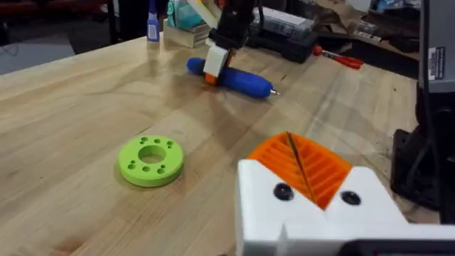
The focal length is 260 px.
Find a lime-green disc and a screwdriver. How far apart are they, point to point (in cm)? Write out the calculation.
Lime-green disc: at (155, 173), depth ≈ 33.7 cm
Screwdriver: at (244, 82), depth ≈ 55.5 cm
Offset across the image ≈ 20.7 cm
Depth offset = 55.5 - 33.7 = 21.8 cm
Straight-line distance = √(offset across the image² + depth offset²) = √(20.7² + 21.8²) = 30.1 cm
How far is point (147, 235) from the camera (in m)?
0.291
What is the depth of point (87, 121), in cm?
42.9
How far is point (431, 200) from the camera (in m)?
0.381
